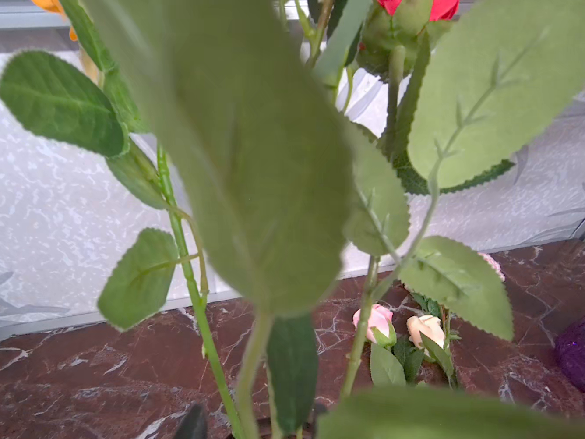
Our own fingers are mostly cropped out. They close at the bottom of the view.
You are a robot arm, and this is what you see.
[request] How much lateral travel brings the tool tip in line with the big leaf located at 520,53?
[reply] 7.8 centimeters to the right
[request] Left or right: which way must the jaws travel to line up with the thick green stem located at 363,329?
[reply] right
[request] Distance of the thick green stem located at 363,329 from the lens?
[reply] 12.8 centimeters
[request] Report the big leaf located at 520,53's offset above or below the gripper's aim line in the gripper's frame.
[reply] 9.8 centimeters up
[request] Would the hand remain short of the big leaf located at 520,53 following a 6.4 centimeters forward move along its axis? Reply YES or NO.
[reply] NO
